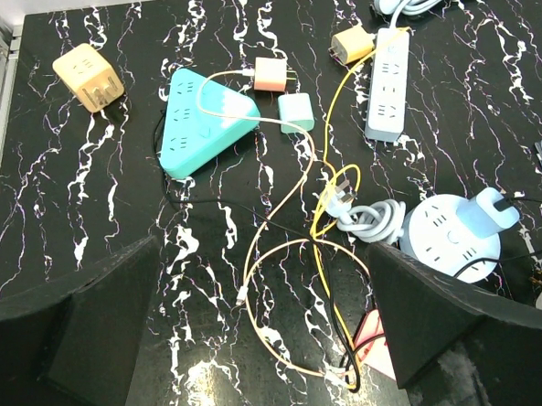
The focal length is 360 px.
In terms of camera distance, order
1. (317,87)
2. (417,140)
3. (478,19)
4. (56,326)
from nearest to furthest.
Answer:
(56,326)
(417,140)
(317,87)
(478,19)

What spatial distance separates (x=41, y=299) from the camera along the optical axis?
79mm

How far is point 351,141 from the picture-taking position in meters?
0.466

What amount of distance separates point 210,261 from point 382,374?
0.218 metres

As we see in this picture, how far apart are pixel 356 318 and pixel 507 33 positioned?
488 millimetres

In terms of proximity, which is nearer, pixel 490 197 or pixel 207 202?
pixel 490 197

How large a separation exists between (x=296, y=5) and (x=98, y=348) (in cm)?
59.0

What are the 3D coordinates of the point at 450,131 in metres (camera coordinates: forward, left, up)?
(0.470, -0.238, 0.095)

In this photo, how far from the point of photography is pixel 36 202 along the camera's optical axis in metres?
0.439

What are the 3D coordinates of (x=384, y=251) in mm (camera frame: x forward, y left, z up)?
(133, -42, -18)

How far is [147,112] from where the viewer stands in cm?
48.7

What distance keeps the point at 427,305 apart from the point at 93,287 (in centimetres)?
8.9

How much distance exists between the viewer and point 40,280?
0.403m

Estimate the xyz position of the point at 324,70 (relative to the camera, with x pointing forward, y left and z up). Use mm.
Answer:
(509, -76, 190)

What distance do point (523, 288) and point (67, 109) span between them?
0.615 metres

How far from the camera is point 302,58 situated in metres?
0.519

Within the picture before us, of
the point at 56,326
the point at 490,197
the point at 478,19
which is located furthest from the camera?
the point at 478,19

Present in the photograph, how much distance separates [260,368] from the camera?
0.366 m

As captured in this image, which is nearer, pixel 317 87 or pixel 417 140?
pixel 417 140

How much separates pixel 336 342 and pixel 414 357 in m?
0.289

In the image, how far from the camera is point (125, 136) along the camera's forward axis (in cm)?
47.2

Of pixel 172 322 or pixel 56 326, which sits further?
pixel 172 322

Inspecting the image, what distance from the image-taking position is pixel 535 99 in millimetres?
487
